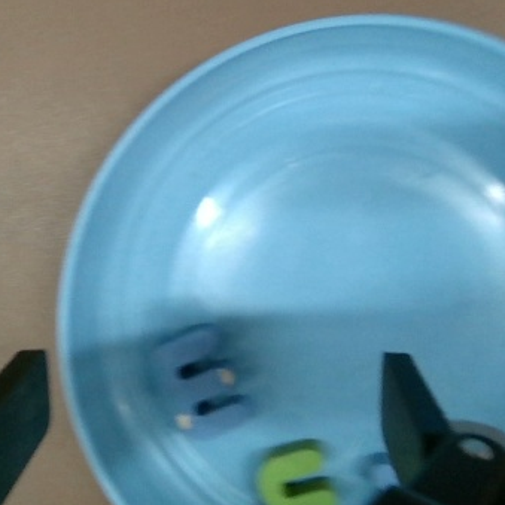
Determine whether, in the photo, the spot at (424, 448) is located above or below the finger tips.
Below.
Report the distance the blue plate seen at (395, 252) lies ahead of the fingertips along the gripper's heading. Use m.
0.041 m.
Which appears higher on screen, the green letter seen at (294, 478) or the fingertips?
The fingertips.
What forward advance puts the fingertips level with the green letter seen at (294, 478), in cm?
2.9 cm.
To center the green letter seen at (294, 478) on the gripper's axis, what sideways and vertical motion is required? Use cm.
2.5 cm right; 4.8 cm down.
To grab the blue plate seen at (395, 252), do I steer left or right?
Right.
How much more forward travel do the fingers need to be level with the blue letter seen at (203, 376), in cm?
3.2 cm.
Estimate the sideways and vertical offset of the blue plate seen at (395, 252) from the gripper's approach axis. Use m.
0.061 m right; 0.029 m up.
